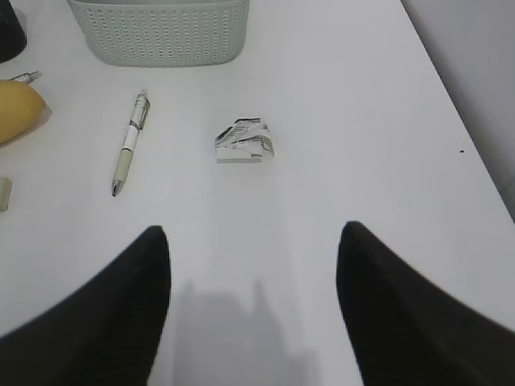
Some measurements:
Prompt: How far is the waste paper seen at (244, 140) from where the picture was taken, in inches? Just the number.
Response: 17

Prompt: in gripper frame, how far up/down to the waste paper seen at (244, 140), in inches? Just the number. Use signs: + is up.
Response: -3

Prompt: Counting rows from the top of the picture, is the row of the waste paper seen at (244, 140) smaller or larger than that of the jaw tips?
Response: smaller

